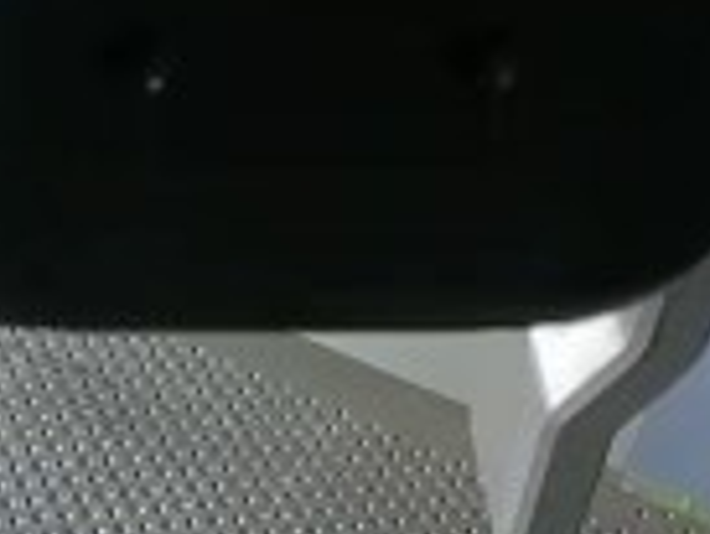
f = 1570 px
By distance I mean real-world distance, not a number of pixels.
The direct distance between the point at (x=251, y=349) and the point at (x=2, y=484) works out to 235 millimeters.
Of the pair the point at (x=401, y=391) and the point at (x=287, y=505), the one farther out is the point at (x=401, y=391).
Measured from the camera, the point at (x=235, y=464) is 914 millimeters away.
The range from the camera to the point at (x=2, y=484) is 830 millimeters.
Taking depth into account, the point at (x=287, y=505) and the point at (x=23, y=391) are 169 millimeters apart.
From the lens, the point at (x=251, y=349) is about 1020 millimeters away.
The distance from the camera to the point at (x=432, y=417) comes out to 1018 millimeters.
The direct distance between the point at (x=432, y=417) and the point at (x=401, y=391) works out to 29 millimeters.
